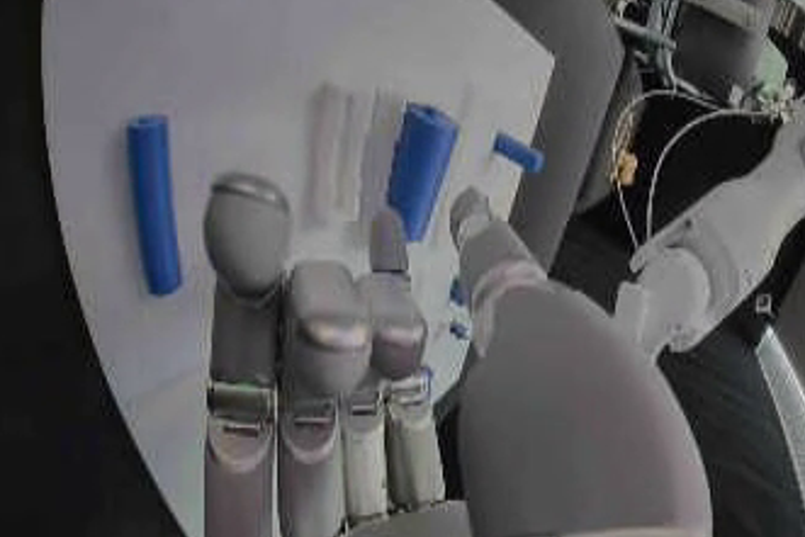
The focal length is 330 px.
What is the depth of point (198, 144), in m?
0.10
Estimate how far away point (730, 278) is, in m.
0.26
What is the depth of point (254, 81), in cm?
10.5
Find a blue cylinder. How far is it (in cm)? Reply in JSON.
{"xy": [426, 137], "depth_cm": 15.9}
